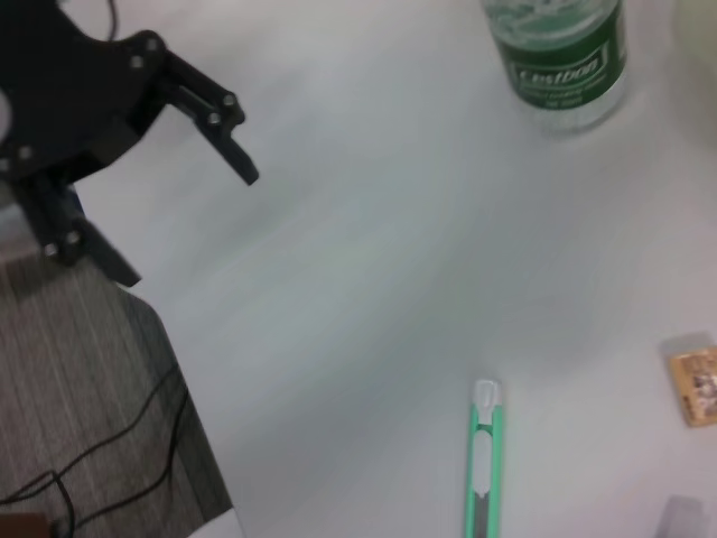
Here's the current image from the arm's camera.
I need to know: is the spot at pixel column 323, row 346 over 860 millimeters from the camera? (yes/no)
no
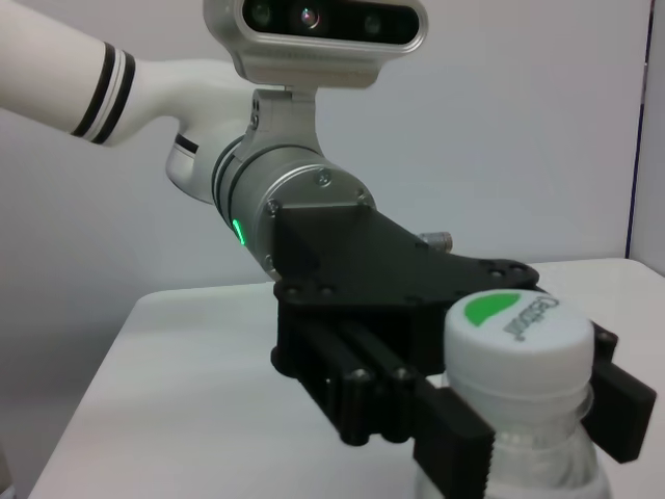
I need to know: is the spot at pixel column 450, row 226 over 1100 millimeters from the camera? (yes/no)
no
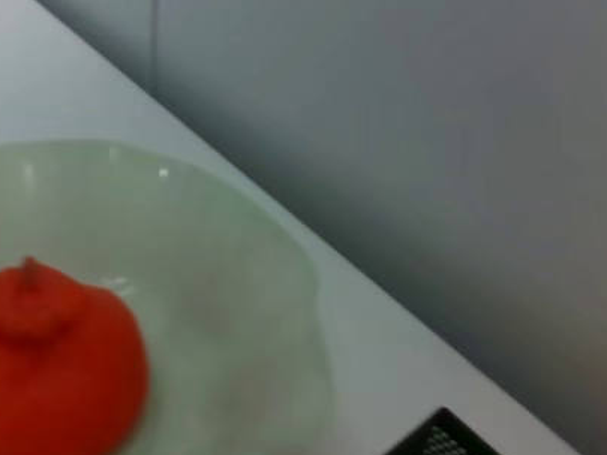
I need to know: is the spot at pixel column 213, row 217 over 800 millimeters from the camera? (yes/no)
no
